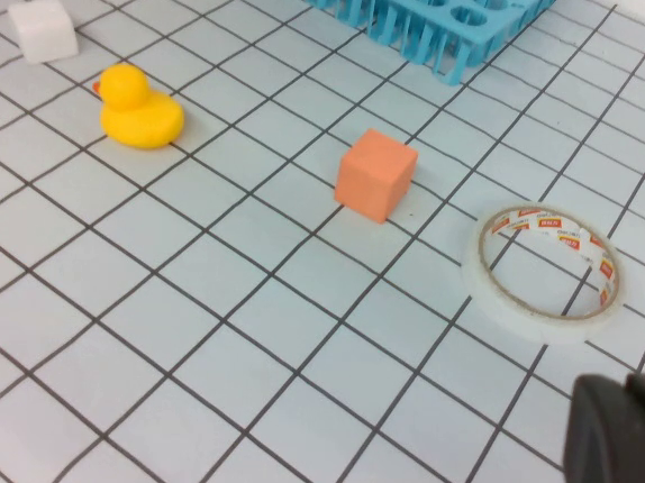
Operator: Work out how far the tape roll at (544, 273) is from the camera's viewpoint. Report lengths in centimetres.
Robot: Approx. 42.0 centimetres.
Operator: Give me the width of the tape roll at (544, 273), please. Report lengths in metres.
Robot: Approx. 0.091 metres.
